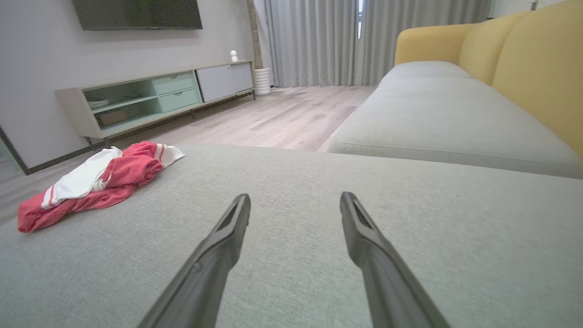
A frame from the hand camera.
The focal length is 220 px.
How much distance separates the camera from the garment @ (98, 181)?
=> 0.35 m
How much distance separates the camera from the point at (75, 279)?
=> 0.24 m
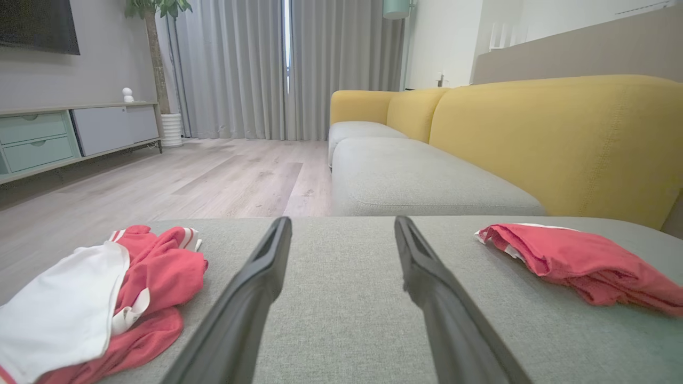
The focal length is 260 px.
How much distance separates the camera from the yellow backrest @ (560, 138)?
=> 0.71 m
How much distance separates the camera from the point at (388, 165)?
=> 0.90 m
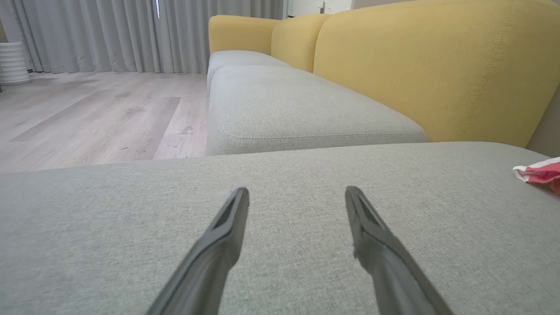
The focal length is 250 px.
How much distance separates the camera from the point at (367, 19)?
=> 1.01 m
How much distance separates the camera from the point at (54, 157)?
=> 1.09 m
